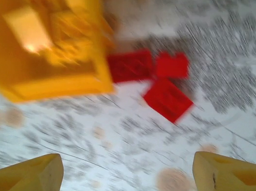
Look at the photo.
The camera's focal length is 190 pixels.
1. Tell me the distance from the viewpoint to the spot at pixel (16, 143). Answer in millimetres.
around 257 mm
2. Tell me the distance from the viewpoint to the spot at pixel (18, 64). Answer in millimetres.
around 211 mm
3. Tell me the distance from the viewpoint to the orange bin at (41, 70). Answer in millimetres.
around 231 mm
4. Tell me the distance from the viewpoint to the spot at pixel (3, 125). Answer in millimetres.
around 257 mm
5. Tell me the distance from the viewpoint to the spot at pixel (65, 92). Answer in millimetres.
around 199 mm
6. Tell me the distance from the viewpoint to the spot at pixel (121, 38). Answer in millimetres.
around 219 mm
